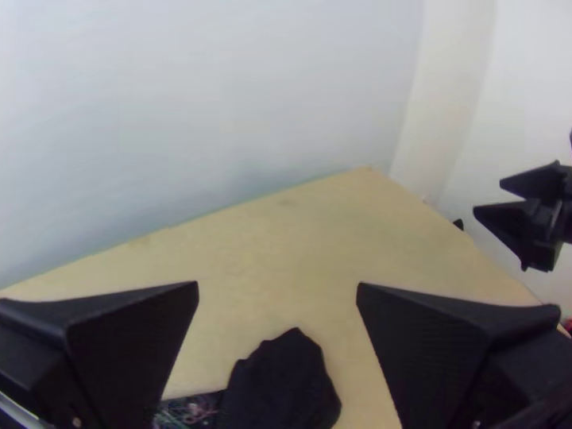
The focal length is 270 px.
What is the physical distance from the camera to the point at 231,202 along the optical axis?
24.59 inches

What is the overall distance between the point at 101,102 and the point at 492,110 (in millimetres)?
1865

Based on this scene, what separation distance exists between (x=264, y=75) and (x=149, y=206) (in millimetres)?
343

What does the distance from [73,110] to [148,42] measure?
15.6cm

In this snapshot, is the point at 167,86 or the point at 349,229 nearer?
the point at 167,86

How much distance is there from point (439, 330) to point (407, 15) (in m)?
0.883

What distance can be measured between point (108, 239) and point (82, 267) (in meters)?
0.090

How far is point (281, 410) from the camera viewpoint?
0.745 ft

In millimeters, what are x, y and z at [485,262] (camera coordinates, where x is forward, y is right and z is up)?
(478, 439, -102)

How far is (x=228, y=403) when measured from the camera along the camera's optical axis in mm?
225

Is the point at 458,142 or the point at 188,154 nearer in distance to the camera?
the point at 188,154

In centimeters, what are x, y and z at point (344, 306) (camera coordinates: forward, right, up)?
(38.9, 8.8, -13.7)

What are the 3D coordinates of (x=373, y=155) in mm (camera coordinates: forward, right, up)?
(892, 301, 203)

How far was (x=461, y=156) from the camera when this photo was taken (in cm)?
155.8

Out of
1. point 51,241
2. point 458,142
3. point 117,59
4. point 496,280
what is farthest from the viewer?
point 458,142

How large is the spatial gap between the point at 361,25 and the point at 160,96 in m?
0.498

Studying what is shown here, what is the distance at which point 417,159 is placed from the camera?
1.141 meters

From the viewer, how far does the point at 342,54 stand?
1.851ft

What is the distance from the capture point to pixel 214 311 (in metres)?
0.363

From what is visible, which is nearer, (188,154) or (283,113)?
(188,154)

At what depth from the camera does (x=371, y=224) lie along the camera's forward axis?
541 mm

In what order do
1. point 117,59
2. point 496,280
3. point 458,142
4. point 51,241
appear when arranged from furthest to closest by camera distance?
point 458,142
point 496,280
point 51,241
point 117,59

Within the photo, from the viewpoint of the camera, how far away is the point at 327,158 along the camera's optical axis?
0.750 meters
